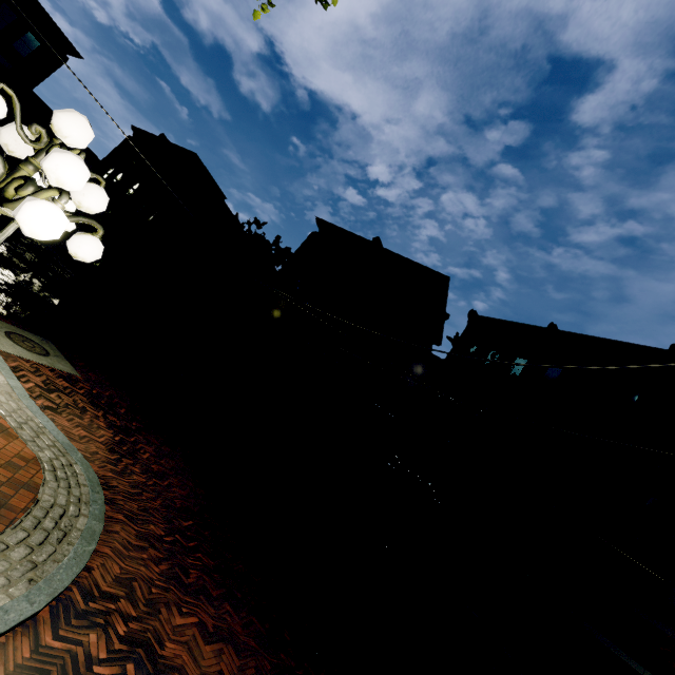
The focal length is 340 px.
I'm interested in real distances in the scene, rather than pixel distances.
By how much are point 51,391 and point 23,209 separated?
7447 mm

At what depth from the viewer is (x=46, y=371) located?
8227 millimetres

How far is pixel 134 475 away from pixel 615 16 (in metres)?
117

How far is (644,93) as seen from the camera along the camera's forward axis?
2830 inches

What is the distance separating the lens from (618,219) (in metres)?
75.0

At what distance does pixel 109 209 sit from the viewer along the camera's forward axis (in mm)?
32062

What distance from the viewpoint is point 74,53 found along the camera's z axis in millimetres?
29609

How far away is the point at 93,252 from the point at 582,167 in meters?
105

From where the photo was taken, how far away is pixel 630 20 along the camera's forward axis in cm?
7144

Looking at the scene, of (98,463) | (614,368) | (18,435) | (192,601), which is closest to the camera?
(614,368)

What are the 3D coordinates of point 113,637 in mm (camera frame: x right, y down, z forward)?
(-2419, 3238, 3643)

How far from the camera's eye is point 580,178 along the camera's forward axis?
79.6 meters

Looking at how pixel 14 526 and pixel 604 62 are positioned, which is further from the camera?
pixel 604 62

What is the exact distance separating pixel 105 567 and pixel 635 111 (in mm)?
109522

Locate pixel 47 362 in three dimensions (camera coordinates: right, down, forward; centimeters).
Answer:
(-747, 64, 871)

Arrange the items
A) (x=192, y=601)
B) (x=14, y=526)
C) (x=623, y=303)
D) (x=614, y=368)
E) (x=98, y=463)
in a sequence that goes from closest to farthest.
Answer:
(x=614, y=368)
(x=14, y=526)
(x=192, y=601)
(x=98, y=463)
(x=623, y=303)

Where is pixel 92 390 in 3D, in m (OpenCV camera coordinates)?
(-6.60, 1.43, 9.08)

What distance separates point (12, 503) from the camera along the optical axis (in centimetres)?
423

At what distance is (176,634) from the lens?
4219 millimetres

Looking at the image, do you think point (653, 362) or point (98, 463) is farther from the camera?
point (653, 362)

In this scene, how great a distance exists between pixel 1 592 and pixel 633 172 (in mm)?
105085

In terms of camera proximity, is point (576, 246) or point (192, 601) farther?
point (576, 246)

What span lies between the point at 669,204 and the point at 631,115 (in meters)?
21.6
